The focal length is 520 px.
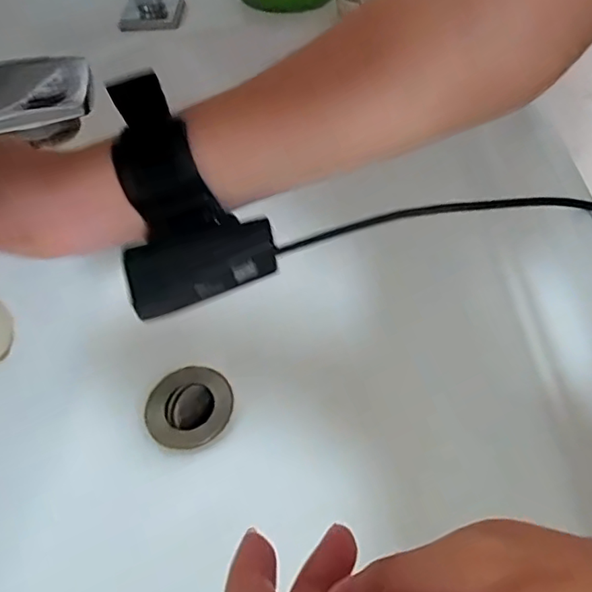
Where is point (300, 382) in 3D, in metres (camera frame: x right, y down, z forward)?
(0.005, 0.061, 0.386)

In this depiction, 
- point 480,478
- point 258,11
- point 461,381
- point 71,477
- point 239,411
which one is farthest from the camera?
point 258,11

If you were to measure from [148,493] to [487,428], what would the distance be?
217 millimetres

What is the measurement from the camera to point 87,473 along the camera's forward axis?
0.355 metres

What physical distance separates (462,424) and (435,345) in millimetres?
47

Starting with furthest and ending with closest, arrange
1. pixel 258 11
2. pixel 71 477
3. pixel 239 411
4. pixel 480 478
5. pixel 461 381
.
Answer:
1. pixel 258 11
2. pixel 239 411
3. pixel 71 477
4. pixel 461 381
5. pixel 480 478

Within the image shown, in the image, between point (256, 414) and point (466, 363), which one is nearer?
point (466, 363)

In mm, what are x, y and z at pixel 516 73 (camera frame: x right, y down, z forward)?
(109, -110, 233)

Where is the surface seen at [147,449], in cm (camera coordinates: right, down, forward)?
(-9.6, 9.9, 37.5)

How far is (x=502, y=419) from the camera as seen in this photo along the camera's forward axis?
26.0 centimetres

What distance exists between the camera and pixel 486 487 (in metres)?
0.247

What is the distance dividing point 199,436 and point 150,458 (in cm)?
3.4

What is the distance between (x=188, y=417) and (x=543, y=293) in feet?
0.850

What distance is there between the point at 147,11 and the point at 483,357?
1.448 ft

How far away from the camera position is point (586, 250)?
0.883 feet

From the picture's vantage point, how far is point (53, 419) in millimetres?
360

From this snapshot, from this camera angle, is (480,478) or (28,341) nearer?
(480,478)

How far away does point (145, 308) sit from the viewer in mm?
249

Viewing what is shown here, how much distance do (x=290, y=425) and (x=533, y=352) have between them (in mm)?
176

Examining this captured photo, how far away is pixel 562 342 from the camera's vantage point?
0.261m

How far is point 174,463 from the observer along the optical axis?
370 millimetres

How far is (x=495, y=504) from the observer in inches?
9.55

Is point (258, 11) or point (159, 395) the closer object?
point (159, 395)
